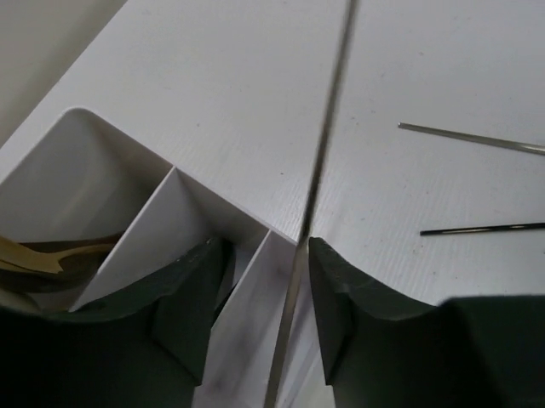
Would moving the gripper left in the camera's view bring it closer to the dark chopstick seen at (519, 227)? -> no
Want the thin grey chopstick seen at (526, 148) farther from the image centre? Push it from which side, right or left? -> left
